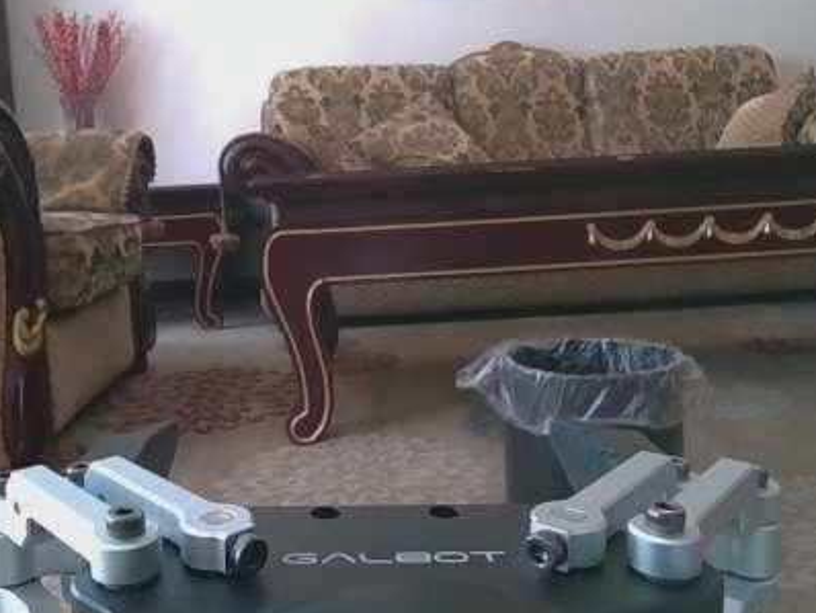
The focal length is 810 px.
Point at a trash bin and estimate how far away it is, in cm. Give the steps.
Location: (575, 382)
Edge pixels: (507, 428), (694, 361)
Size in the image = sqrt((694 - 507)^2 + (428 - 361)^2) = 199 px
Actual size ≈ 23.3 cm
Distance from the camera = focal length * actual size / size in the image = 810 * 23.3 / 199 = 94.8 cm
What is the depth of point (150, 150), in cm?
224.3
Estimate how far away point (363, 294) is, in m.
2.576
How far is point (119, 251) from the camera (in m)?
1.776
